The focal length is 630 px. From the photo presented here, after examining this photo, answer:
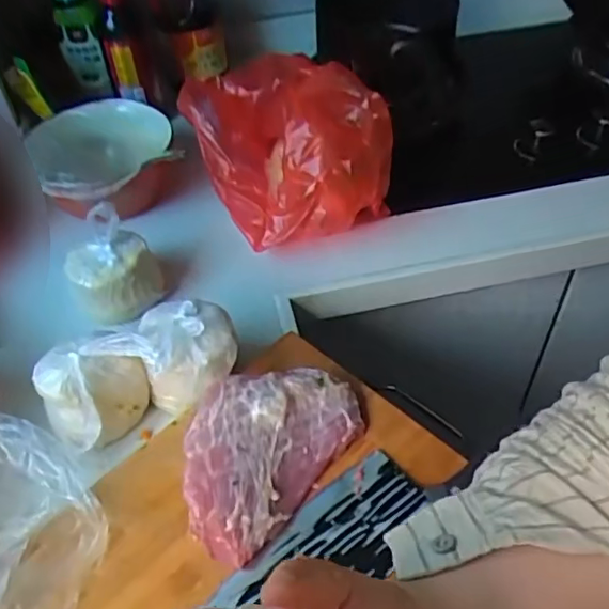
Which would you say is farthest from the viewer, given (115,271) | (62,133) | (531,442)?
(62,133)

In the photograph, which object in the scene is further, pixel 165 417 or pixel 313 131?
pixel 313 131

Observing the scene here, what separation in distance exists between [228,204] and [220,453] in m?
0.330

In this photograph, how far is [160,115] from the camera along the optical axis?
2.525 feet

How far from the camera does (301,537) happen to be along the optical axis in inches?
18.30

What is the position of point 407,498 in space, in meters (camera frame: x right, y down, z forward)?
(0.078, 0.147, 0.476)

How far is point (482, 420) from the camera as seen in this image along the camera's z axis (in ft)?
3.285

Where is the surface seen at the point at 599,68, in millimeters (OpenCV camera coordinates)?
(448, -357, 948)

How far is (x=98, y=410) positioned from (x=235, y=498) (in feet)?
0.508

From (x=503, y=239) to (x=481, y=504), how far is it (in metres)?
0.464

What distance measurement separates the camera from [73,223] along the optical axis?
2.484ft

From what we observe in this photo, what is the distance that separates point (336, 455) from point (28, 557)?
24.2 cm

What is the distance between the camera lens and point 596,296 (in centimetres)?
79.8

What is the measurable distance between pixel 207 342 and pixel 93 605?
8.22 inches

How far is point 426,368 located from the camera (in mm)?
881

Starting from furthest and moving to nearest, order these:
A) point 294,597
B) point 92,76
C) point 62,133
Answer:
1. point 92,76
2. point 62,133
3. point 294,597

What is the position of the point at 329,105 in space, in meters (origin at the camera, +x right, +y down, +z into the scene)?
(0.029, -0.228, 0.716)

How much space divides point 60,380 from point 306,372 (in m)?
0.203

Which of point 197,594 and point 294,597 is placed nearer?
point 294,597

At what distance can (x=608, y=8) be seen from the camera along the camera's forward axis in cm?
86.0

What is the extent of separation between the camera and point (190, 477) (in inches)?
18.01

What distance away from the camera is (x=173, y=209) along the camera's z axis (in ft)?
2.354

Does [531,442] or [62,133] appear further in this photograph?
[62,133]
